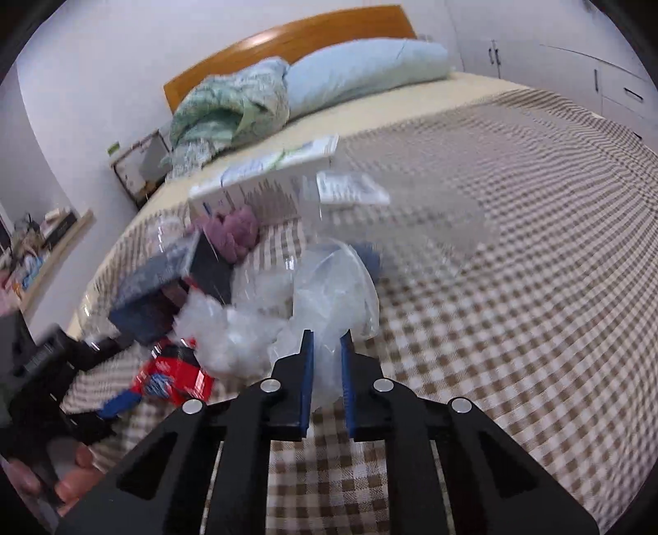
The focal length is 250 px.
Question: Measure how far the spot at column 248, row 87 and the spot at column 111, row 241 are from each other. Answer in millimeters.
Answer: 1246

Question: Report the depth value at the spot at column 111, row 241. Answer in millimeters.
Answer: 1139

Question: Let me know the depth of the spot at column 248, row 87. Answer in millimeters.
Answer: 666

Question: What's the camera depth reading for the spot at column 215, row 444 in millimeters?
Answer: 63

Question: Quick one: depth of the spot at column 444, row 215 in millimeters?
Answer: 234

Question: Of the two, the spot at column 144, row 380 and the spot at column 111, row 241, which one is farther back?
Answer: spot at column 111, row 241

Question: What is the depth value of the spot at column 122, row 180 in millimeters?
Answer: 1108

